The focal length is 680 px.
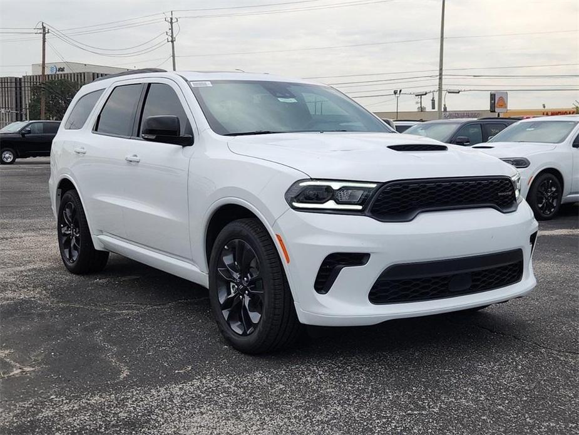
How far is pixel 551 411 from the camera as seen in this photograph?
3234 mm

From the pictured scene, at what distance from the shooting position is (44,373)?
377 cm

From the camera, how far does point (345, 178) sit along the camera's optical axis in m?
3.59

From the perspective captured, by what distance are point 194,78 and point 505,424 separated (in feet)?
10.7

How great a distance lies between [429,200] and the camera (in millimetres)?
3721

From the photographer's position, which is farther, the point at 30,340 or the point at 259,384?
the point at 30,340

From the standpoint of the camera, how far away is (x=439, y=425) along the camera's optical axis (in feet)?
10.1

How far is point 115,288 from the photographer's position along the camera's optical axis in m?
5.76

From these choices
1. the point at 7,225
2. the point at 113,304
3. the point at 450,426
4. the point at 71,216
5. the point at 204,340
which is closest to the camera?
the point at 450,426

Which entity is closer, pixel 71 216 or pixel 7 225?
pixel 71 216

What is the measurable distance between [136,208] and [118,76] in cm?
156

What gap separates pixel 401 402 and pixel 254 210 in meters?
1.31

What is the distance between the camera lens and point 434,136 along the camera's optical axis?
1299 cm

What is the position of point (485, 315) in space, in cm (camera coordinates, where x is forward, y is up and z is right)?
(484, -69, 139)

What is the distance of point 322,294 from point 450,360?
91cm

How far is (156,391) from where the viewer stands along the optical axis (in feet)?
11.5

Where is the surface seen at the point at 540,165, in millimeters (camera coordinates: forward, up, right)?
(10055, 762, 3702)

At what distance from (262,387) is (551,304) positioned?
2.66 m

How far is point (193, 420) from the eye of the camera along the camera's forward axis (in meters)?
3.16

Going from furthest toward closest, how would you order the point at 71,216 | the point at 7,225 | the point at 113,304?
the point at 7,225, the point at 71,216, the point at 113,304

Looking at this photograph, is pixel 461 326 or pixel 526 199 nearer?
pixel 461 326

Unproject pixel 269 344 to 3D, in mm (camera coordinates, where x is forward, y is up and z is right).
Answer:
(3873, -720, -114)

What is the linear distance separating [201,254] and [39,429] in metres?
1.64
